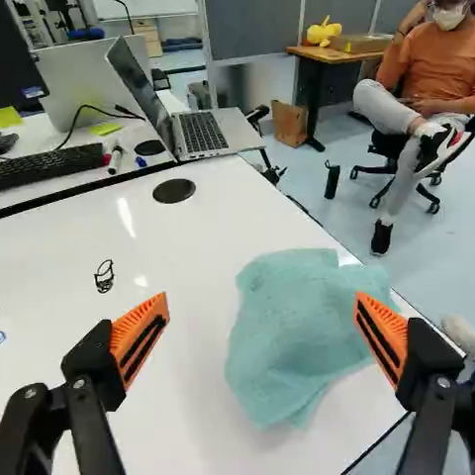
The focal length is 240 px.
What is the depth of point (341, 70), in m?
2.31
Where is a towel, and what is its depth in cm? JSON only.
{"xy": [296, 340], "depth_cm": 23.2}
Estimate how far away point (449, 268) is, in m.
1.31
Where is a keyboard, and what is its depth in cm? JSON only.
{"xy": [202, 133], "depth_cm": 65.8}
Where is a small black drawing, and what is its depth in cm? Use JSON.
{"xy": [105, 276], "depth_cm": 35.4}
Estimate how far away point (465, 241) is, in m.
1.45
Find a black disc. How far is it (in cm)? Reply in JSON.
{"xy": [175, 190], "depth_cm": 50.1}
